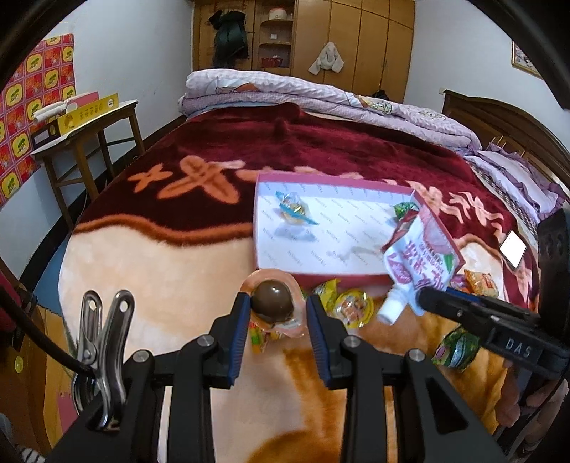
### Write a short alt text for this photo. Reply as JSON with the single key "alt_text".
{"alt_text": "A gripper holds a wrapped item above a bed with a white and pink tray and colourful wrapped pieces on a patterned blanket."}

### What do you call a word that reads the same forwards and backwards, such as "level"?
A palindrome

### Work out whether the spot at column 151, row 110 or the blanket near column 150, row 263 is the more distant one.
spot at column 151, row 110

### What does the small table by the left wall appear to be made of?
It appears to be made of wood.

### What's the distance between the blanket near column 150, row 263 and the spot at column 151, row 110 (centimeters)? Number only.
230

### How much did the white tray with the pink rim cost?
Can't tell from the photo.

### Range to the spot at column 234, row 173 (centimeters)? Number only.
33

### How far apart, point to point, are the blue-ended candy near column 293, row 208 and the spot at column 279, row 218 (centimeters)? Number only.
3

